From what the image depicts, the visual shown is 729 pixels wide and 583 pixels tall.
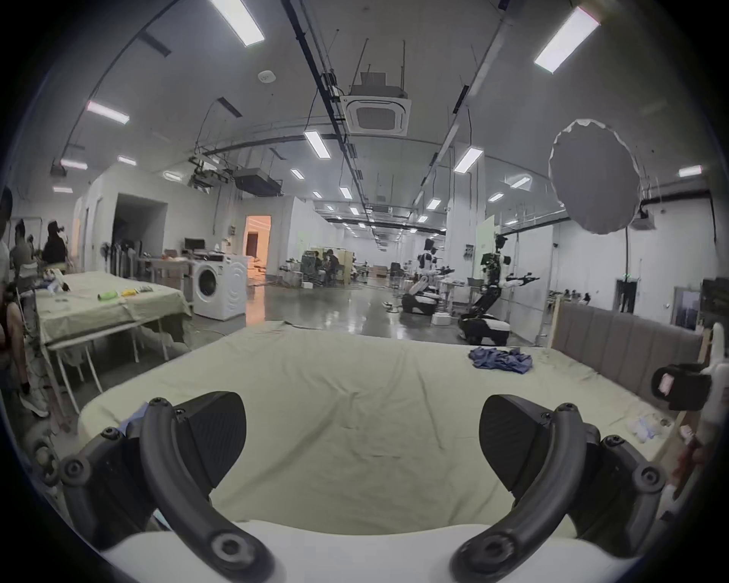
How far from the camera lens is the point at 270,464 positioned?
29.7 cm

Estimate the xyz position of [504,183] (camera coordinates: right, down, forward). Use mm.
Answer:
(5256, -4111, 6349)

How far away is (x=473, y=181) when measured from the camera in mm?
5675

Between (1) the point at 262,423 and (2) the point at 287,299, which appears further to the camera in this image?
(2) the point at 287,299

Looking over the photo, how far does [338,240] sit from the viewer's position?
26.915ft

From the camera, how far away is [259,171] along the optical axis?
17.893 feet

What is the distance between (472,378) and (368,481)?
0.626m

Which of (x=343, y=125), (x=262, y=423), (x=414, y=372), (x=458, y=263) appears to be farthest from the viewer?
(x=458, y=263)

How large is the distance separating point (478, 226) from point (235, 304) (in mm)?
4892

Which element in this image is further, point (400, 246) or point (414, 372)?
point (400, 246)

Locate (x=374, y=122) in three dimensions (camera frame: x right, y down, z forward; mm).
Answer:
(173, -2801, 2831)

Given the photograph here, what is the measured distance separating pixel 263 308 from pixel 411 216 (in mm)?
6828

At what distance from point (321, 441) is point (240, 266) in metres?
2.803

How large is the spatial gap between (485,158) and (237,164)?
8.518 m

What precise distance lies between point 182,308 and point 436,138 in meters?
7.249

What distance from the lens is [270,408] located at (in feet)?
1.547

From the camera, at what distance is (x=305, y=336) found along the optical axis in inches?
42.26

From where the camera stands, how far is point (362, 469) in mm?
324

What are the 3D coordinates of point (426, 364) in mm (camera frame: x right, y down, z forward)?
(269, 310, 877)

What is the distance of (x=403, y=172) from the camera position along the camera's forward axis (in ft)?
24.521

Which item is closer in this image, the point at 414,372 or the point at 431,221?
the point at 414,372

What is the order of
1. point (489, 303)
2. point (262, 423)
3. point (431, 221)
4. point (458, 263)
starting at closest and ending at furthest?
point (262, 423), point (489, 303), point (458, 263), point (431, 221)

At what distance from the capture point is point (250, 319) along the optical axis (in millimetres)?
2669
